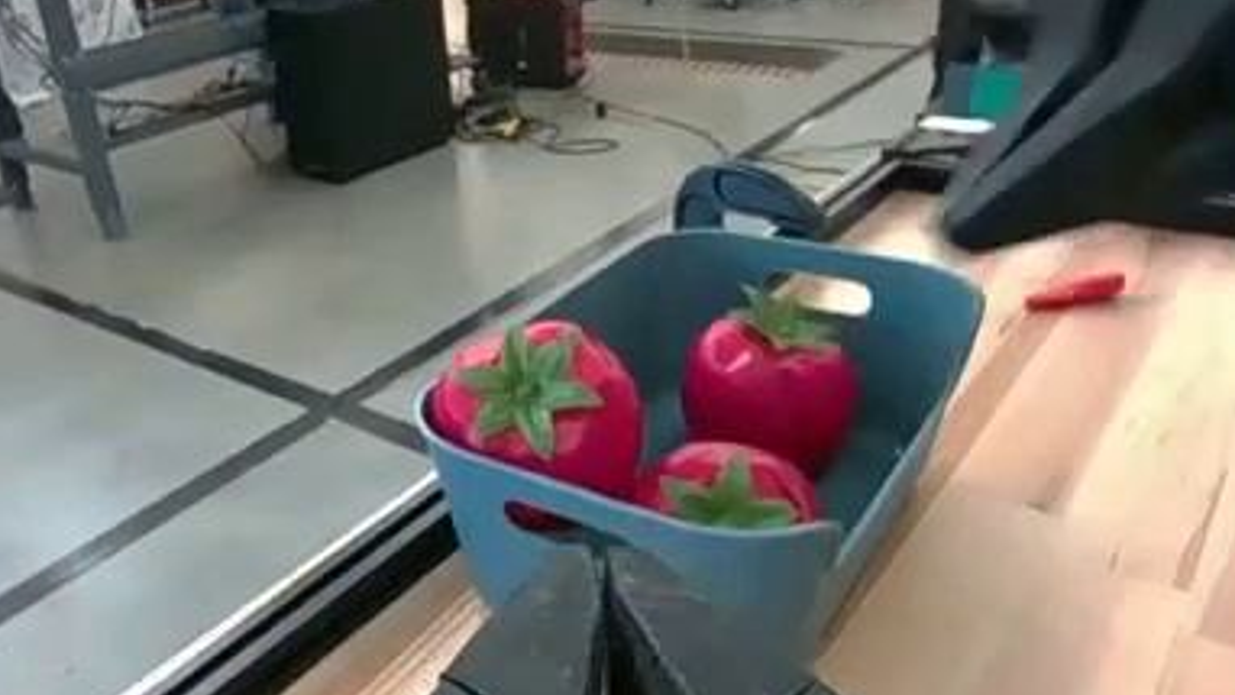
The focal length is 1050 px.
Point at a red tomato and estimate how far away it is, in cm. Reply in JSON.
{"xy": [774, 389], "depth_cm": 39.2}
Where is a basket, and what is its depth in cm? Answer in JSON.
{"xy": [651, 299], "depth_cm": 45.3}
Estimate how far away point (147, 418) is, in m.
2.435
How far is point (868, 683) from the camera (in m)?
0.333
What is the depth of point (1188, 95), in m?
0.235
